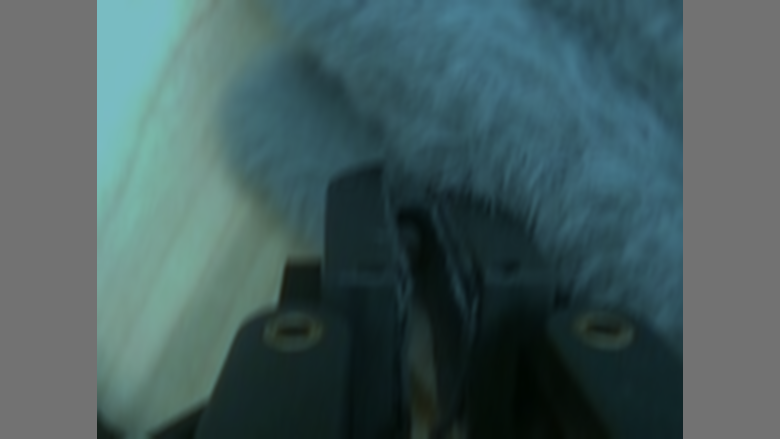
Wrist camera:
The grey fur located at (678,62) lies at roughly 101 millimeters from the camera.
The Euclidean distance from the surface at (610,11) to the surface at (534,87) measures 19 millimeters.
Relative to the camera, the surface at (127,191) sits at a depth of 123 millimeters.
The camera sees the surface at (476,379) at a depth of 84 millimeters.
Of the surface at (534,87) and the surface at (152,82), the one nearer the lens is the surface at (534,87).
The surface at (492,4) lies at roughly 105 millimeters from the camera.
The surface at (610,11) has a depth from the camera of 105 millimeters.
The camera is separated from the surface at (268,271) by 124 millimeters.
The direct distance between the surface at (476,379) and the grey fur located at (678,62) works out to 54 millimeters.
